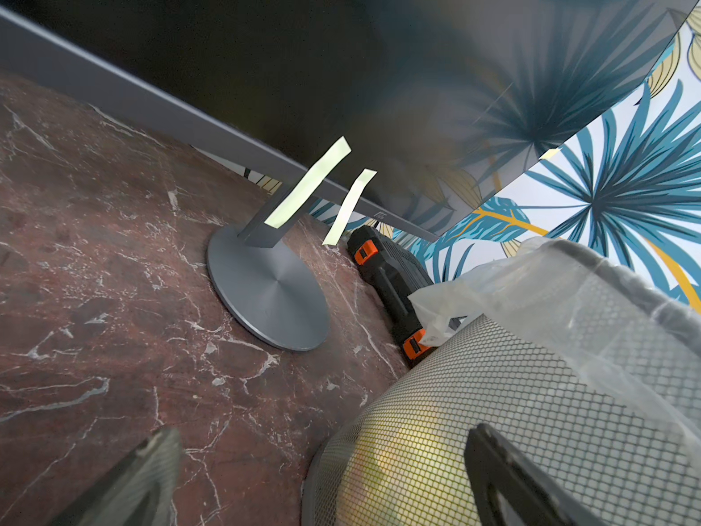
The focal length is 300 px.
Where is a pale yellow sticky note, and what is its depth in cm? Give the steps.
Pixel: (339, 149)
Opposite edges: (270, 226), (346, 141)
Apparent size = √((346 - 270)² + (226 - 141)²) = 114 px
Real size ≈ 7.6 cm
Distance = focal length × real size / apparent size = 300 × 7.6 / 114 = 20.0 cm
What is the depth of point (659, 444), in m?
0.112
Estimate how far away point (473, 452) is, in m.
0.091
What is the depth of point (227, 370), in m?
0.284
